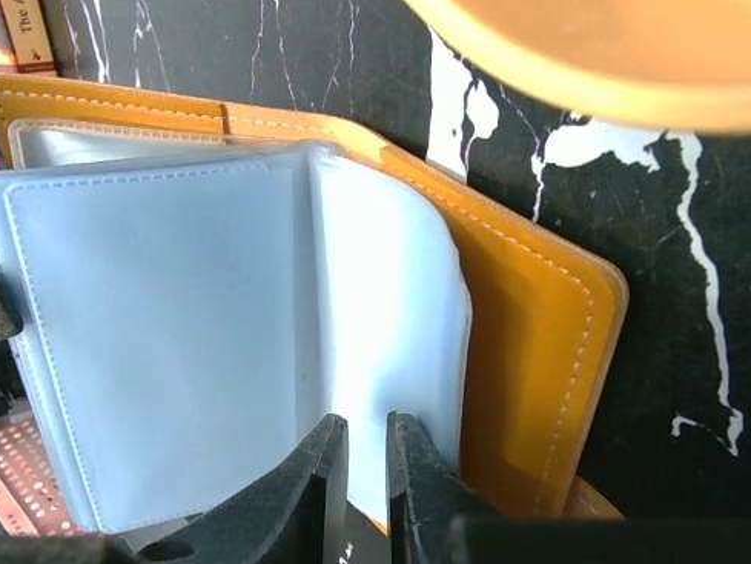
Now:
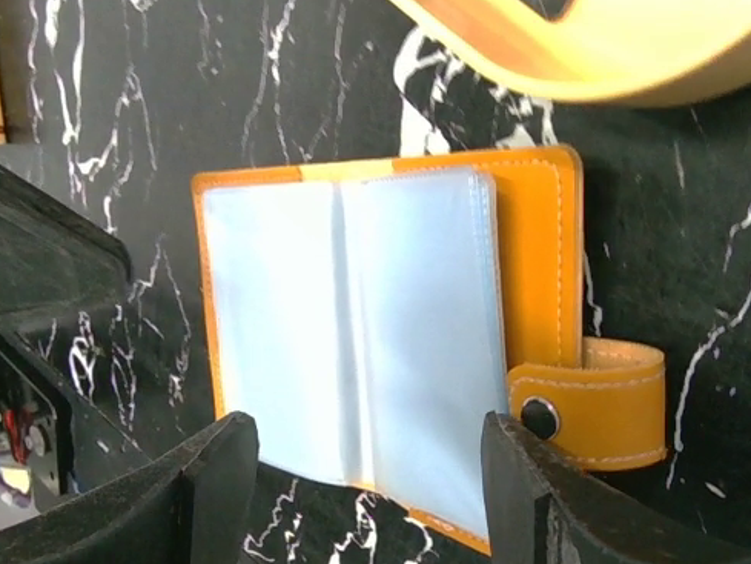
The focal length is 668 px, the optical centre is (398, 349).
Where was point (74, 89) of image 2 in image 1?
[97, 17]
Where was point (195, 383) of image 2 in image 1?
hidden
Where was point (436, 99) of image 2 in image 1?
hidden
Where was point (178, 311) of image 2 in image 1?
hidden
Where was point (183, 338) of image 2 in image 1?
hidden
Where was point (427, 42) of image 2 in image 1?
out of view
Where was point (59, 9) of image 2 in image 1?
out of view
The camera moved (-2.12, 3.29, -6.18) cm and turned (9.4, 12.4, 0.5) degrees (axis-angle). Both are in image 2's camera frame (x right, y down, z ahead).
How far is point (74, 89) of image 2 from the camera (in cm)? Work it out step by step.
Match in image 1: (97, 17)
Lens distortion: small
Corrected for the turn = (97, 17) rotated by (-9.4, -12.4, -0.5) degrees = (-72, 115)
Disparity in x = -72 - 74 = -146 px
Pixels from centre = -72 - 398 = -470 px
Depth = (focal length * move right - pixels from centre * move ahead) / disparity = (668 * (-2.12) - (-470) * (-6.18)) / (-146) = (-1416.16 - 2904.6) / (-146) = -4320.76 / (-146) = 29.6 cm
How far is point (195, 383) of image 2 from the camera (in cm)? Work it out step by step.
Match in image 1: hidden, so can't triangulate
Depth by eye ~ 28.3 cm
